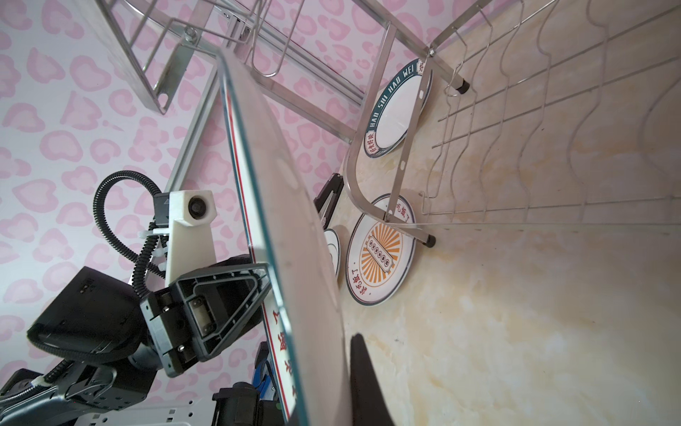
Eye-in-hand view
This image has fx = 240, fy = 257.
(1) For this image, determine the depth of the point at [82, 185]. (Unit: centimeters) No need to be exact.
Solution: 57 cm, roughly.
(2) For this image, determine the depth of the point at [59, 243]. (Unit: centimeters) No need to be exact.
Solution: 56 cm, roughly.
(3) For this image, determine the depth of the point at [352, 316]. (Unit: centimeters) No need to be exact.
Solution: 42 cm, roughly.
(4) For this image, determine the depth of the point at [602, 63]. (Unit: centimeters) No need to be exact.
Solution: 22 cm, roughly.
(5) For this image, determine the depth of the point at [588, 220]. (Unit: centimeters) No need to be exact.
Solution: 19 cm, roughly.
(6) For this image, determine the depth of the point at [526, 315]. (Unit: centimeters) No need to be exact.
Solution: 20 cm, roughly.
